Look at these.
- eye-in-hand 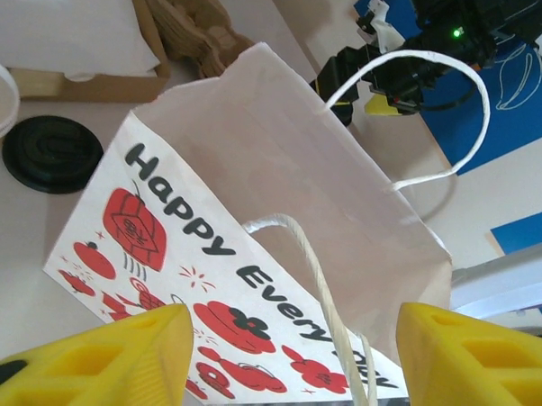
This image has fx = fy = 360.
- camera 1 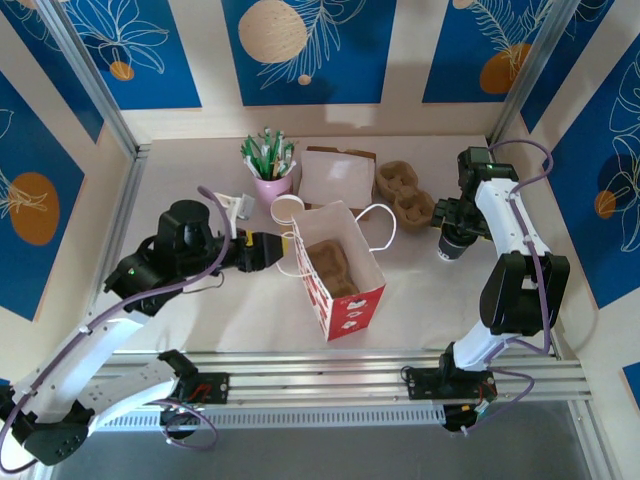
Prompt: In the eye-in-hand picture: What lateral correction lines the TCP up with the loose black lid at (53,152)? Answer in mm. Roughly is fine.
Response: 238 mm to the left

